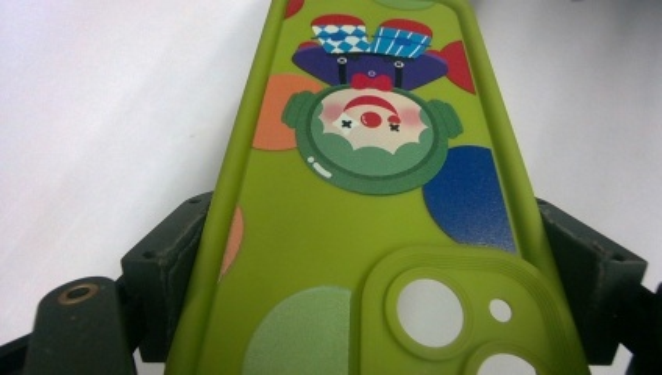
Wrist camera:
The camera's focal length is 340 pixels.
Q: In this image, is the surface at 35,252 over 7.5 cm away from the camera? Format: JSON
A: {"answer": true}
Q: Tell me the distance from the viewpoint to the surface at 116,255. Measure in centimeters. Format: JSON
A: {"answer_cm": 15.9}
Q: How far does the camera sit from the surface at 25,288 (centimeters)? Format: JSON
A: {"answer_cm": 15.3}
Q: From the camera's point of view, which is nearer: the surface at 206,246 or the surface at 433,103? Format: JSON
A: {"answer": "surface at 206,246"}
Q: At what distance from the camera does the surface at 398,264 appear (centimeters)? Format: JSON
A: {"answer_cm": 6.4}
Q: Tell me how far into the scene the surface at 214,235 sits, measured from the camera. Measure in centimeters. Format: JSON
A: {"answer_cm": 6.8}
